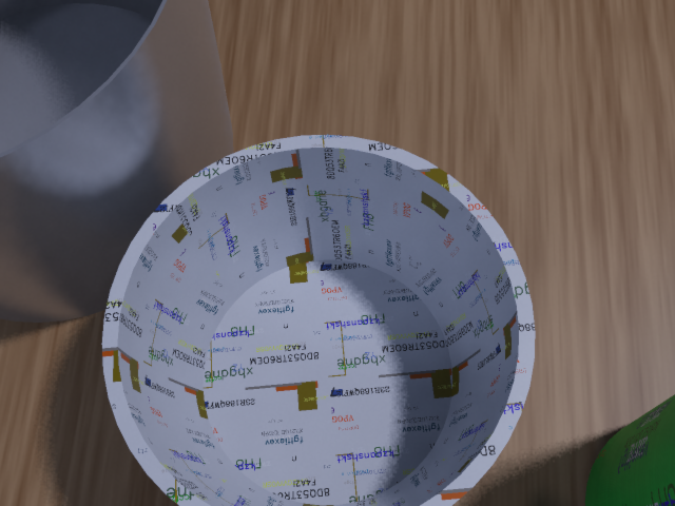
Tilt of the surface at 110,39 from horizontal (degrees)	0
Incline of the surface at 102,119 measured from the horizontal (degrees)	89
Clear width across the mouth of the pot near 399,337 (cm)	12.6
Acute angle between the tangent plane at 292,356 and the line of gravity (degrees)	90
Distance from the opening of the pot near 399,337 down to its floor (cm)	6.9
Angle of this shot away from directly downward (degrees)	22
